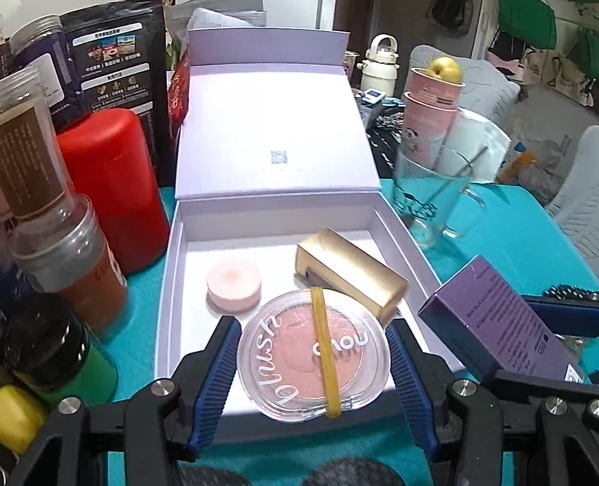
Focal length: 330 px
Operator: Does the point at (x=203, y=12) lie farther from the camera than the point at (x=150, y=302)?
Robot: yes
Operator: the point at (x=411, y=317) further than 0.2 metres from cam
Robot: yes
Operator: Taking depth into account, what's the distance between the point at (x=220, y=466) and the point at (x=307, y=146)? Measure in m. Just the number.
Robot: 0.318
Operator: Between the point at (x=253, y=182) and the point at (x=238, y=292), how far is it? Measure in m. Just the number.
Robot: 0.118
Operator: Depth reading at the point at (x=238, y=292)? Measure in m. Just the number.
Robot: 0.273
